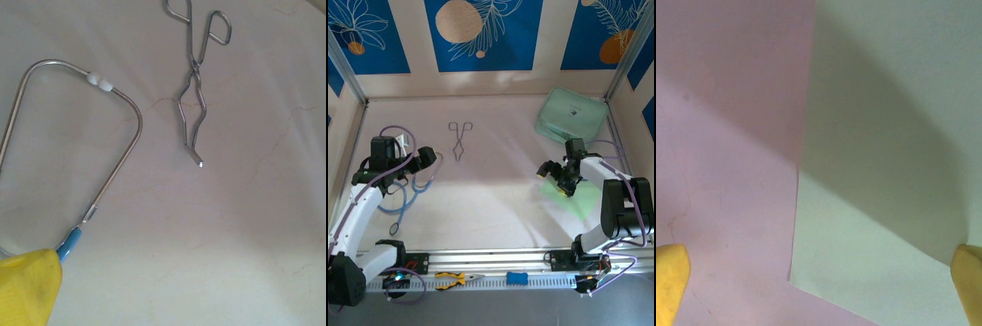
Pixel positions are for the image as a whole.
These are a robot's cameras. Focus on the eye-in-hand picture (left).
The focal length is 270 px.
Question: Tell me the gap between the fingertips and the stethoscope at pixel (71, 242). Roughly is fine. Tell me briefly.
Answer: 162 millimetres.

